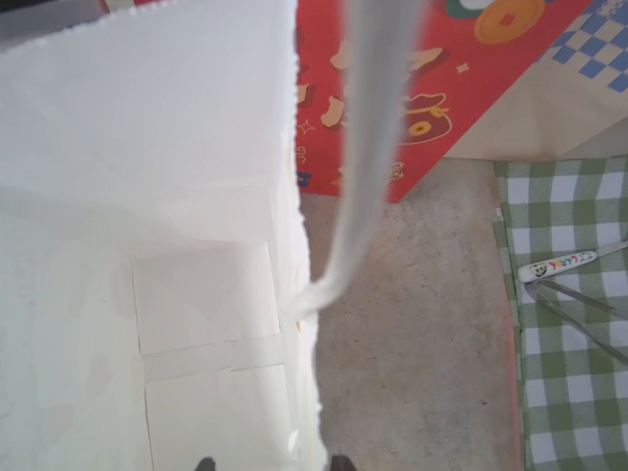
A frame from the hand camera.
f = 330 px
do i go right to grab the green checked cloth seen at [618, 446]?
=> yes
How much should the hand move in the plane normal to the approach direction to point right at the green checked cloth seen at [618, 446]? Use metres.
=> 0.324 m to the right; 0.184 m down
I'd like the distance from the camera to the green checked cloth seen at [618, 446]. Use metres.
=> 0.310 m
